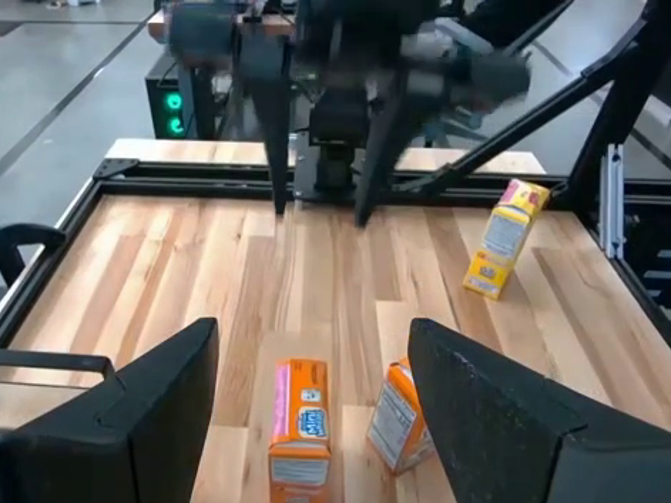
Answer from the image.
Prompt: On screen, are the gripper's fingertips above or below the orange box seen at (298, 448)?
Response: above

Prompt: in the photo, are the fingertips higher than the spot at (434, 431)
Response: yes

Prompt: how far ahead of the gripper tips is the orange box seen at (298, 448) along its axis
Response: 5.4 in

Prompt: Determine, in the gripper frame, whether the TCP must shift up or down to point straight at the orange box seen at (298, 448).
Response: down

